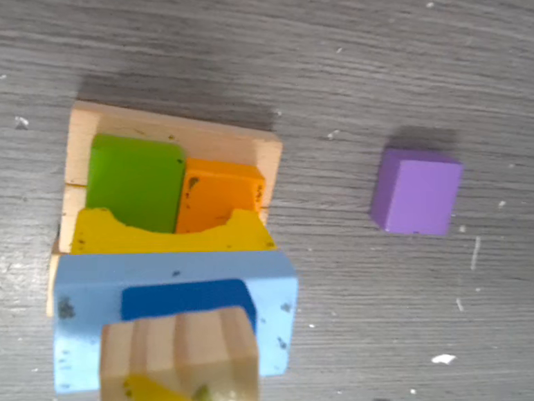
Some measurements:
Q1. Would sliding the light-blue brick at pixel (167, 274) a little rightward in the image bring it nearer to the purple cube at pixel (416, 194)?
(A) yes
(B) no
A1. (A)

Q2. Setting something down next to the light-blue brick at pixel (167, 274) but not between the purple cube at pixel (416, 194) and the light-blue brick at pixel (167, 274), which side of the light-blue brick at pixel (167, 274) should it go, left or right?
(A) right
(B) left
A2. (B)

Q3. If this scene were split into depth-ordered layers for compositing, would the layer for the light-blue brick at pixel (167, 274) sit below the layer for the purple cube at pixel (416, 194)?
(A) yes
(B) no
A3. (B)

